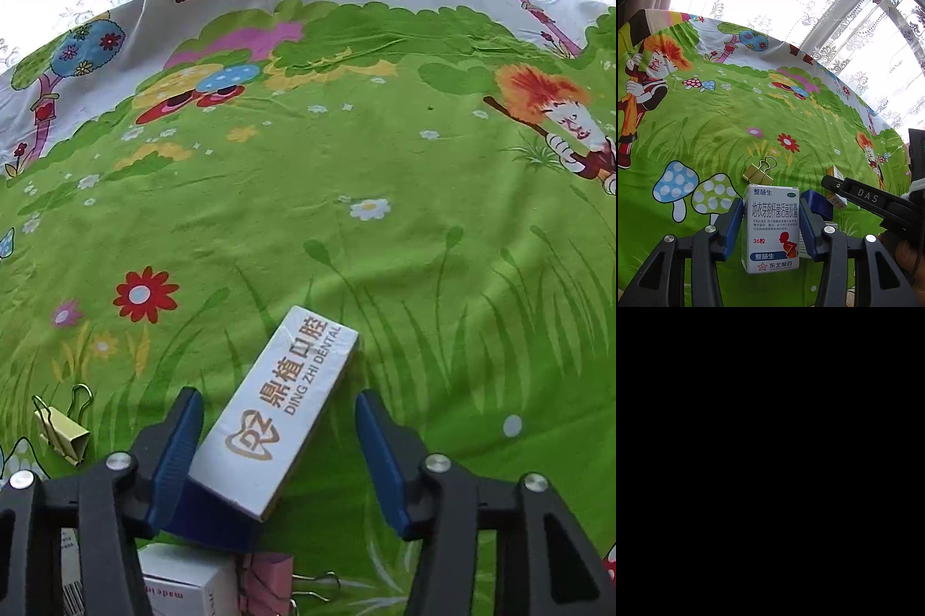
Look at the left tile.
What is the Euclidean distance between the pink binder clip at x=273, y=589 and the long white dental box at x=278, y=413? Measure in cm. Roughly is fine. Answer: 8
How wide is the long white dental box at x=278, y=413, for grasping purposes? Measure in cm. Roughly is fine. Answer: 3
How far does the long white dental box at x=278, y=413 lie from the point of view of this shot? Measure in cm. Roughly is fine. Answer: 11
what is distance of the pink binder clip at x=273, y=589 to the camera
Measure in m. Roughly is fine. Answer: 0.11
